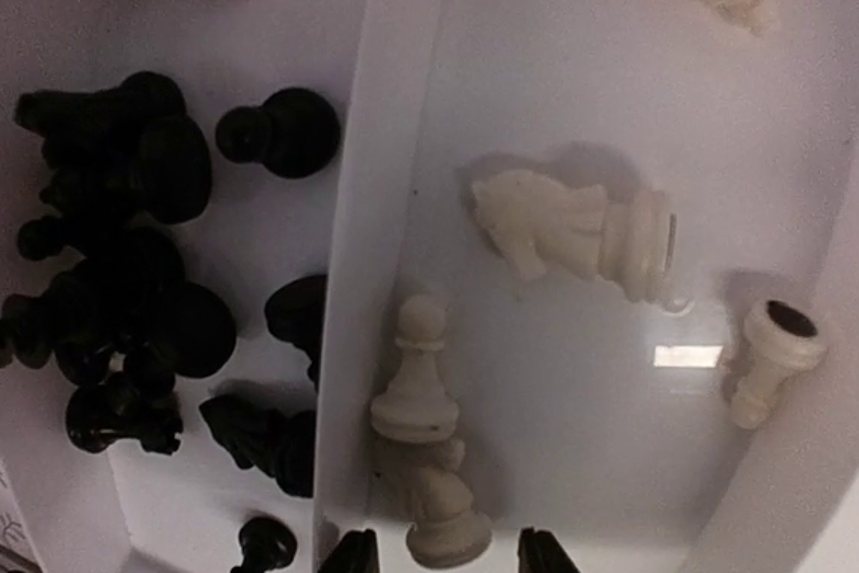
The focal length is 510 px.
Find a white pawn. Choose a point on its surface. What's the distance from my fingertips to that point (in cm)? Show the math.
Where the fingertips would meet: at (448, 552), depth: about 9.4 cm
White pawn: at (415, 412), depth: about 8.8 cm
Ahead = object depth - fingertip depth = 8.8 - 9.4 = -0.6 cm
Right of the fingertips: about -0.6 cm
Down from the fingertips: about -3.1 cm
Distance = sqrt(ahead^2 + right^2 + down^2) = sqrt((-0.6)^2 + (-0.6)^2 + (-3.1)^2) = 3.2 cm
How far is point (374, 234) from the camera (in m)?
0.076
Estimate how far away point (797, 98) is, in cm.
6.9
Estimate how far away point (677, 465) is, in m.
0.094
